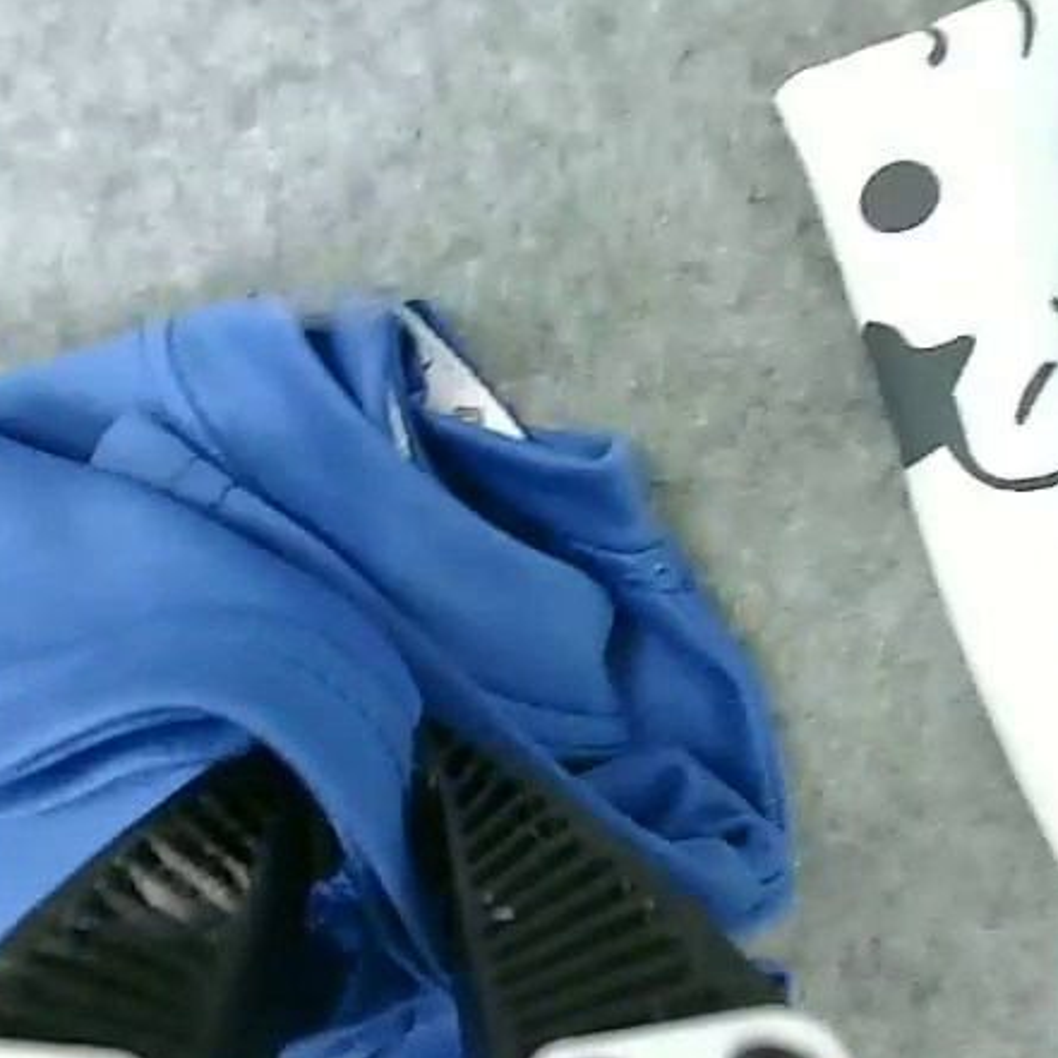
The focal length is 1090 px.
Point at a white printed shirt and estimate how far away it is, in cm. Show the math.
Location: (992, 382)
Endpoints: (929, 26), (1047, 840)
Size in pixels = sqrt((1047 - 929)^2 + (840 - 26)^2) = 823 px
True size: about 12.4 cm
Distance = focal length * true size / size in pixels = 1090 * 12.4 / 823 = 16.4 cm
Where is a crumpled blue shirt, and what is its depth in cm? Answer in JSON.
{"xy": [106, 624], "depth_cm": 12.2}
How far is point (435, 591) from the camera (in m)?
0.140
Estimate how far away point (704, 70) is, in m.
0.163
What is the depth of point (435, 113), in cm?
16.2
